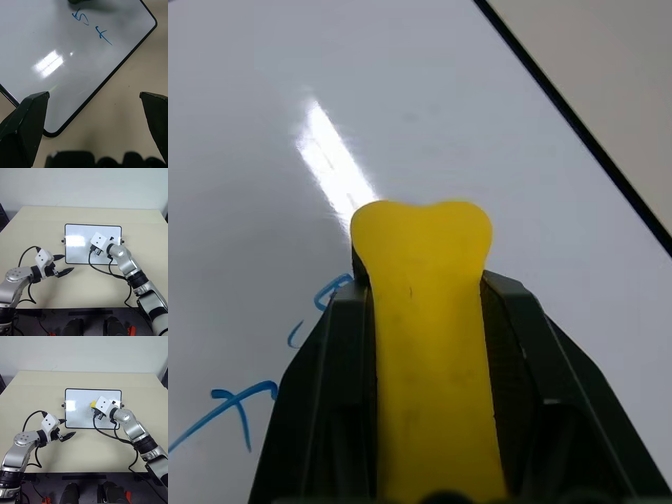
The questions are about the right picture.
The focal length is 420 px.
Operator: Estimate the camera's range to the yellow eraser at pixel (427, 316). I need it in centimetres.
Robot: 8.9 centimetres
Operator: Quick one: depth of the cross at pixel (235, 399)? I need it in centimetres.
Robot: 11.7 centimetres
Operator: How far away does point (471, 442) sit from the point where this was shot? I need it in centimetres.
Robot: 7.7 centimetres
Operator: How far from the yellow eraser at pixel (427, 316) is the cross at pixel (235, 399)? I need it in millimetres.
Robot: 69 millimetres
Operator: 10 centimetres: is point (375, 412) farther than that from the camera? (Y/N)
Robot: N
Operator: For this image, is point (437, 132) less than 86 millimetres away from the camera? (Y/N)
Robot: N
